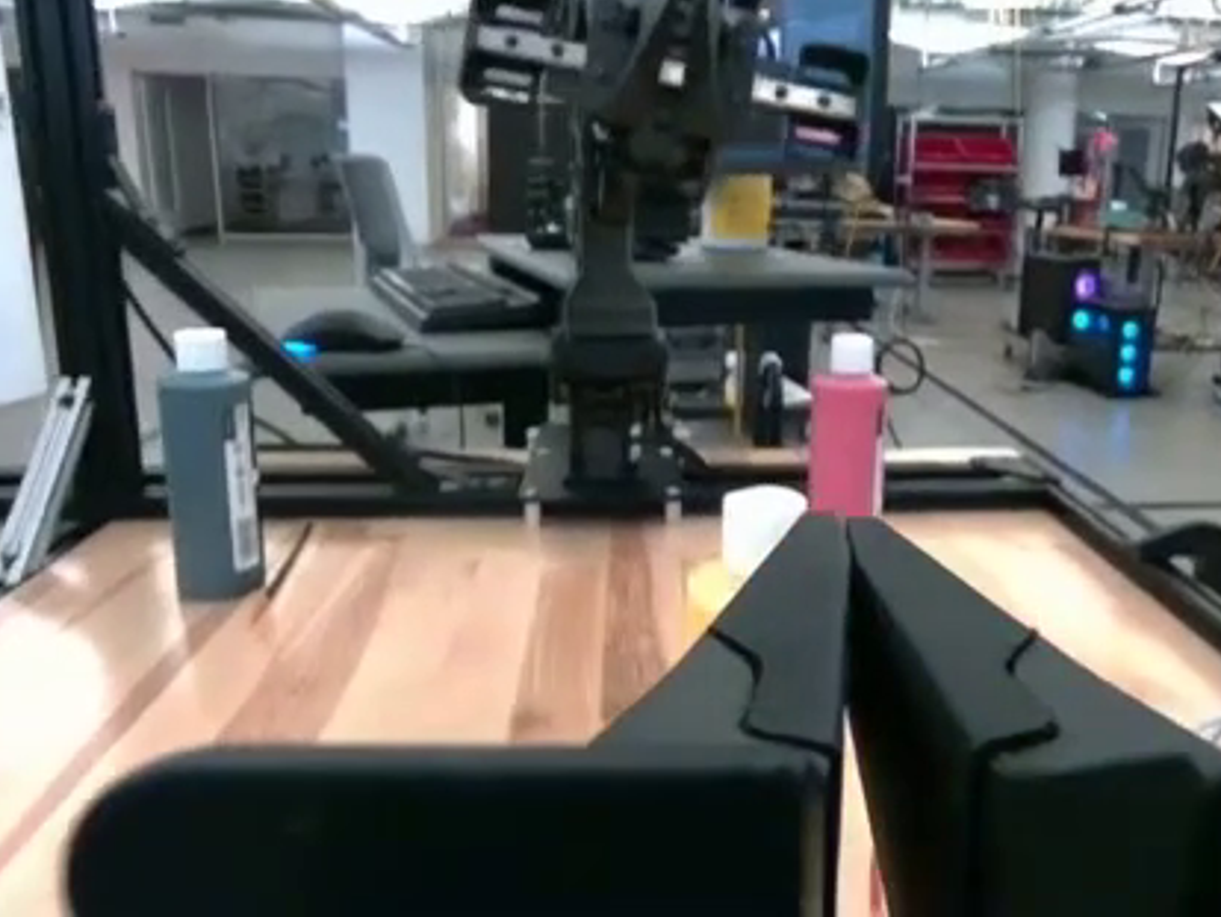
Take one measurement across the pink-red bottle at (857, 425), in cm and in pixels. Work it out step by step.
Actual size ≈ 4.6 cm
Edges: (813, 424), (884, 427)
Apparent size = √((884 − 813)² + (427 − 424)²) = 71 px
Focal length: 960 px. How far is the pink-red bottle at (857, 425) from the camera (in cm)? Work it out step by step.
Depth = focal length × actual size / apparent size = 960 × 4.6 / 71 = 62.2 cm
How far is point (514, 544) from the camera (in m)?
0.694
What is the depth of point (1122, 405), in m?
4.760
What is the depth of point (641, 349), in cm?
72.7
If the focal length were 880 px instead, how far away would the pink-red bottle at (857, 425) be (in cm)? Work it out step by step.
Depth = focal length × actual size / apparent size = 880 × 4.6 / 71 = 57.0 cm
